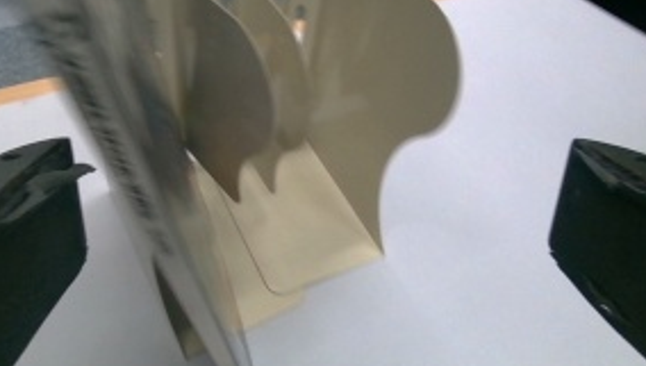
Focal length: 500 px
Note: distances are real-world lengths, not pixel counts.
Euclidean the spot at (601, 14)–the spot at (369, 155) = 49.4 centimeters.
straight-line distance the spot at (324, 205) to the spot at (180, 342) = 14.2 centimeters.
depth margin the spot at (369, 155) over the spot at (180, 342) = 5.1 centimeters.
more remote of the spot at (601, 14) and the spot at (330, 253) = The spot at (601, 14).
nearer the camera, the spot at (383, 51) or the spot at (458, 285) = The spot at (383, 51).
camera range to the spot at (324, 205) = 37.1 centimeters.
